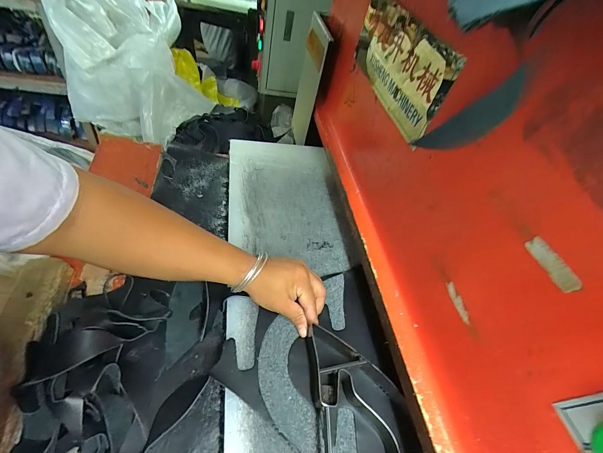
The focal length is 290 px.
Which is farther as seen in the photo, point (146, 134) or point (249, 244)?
point (146, 134)

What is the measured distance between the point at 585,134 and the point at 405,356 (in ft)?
0.86

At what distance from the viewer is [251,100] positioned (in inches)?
59.81

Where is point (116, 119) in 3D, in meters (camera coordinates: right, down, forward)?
(-0.655, -0.377, 1.040)

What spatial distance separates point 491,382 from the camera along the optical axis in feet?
0.83

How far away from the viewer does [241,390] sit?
33.6 centimetres

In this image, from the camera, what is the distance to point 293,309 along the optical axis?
386 millimetres

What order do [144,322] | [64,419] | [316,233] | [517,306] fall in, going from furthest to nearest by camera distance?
[316,233] → [144,322] → [64,419] → [517,306]

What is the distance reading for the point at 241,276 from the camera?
0.37 metres

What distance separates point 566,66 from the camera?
192mm

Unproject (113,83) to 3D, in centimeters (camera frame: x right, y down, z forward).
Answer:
(-59.4, -45.2, 93.1)

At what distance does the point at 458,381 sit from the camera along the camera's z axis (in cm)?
28.8

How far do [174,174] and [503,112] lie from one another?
519mm

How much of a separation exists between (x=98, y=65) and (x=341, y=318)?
104.9 centimetres

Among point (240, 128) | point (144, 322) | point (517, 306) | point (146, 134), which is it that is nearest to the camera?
point (517, 306)

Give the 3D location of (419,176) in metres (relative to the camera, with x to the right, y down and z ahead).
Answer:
(0.142, -0.060, 0.349)

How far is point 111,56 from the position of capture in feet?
2.90

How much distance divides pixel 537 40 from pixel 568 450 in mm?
266

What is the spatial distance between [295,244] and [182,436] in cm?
29.1

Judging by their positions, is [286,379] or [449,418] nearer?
[449,418]

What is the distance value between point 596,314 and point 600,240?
1.81 inches

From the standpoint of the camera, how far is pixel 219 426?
0.34 meters

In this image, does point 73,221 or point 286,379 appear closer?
point 73,221
